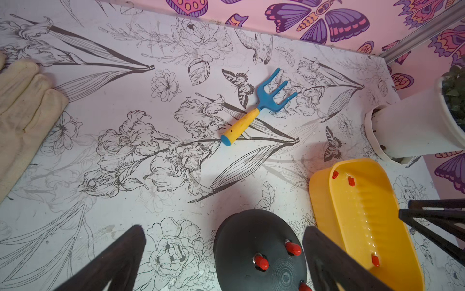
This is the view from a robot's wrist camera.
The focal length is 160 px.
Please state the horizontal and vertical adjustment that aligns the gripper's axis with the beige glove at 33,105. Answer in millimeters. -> 275 mm to the left, then 28 mm up
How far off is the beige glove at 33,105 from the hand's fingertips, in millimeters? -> 323 mm
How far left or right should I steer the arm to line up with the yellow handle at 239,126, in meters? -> 0.030 m to the right
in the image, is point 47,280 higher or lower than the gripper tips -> lower
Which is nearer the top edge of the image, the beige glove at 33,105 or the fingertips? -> the beige glove at 33,105
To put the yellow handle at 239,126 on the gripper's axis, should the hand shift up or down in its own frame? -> down
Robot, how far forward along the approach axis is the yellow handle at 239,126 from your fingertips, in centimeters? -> 23.2 cm
